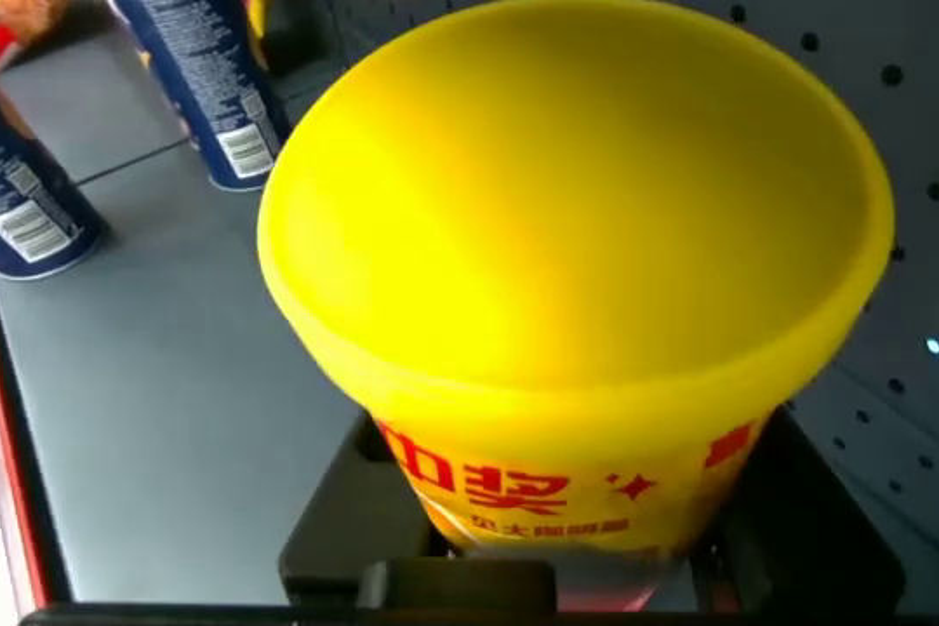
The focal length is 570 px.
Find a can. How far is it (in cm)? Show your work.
Location: (195, 42)
Edges: (171, 103), (258, 52)
Apparent size = sqrt((258 - 171)^2 + (103 - 52)^2) = 101 px
Real size: about 5.7 cm
Depth = focal length * real size / apparent size = 570 * 5.7 / 101 = 32.2 cm
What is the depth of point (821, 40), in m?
0.166
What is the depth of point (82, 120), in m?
0.446
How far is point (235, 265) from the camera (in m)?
0.333
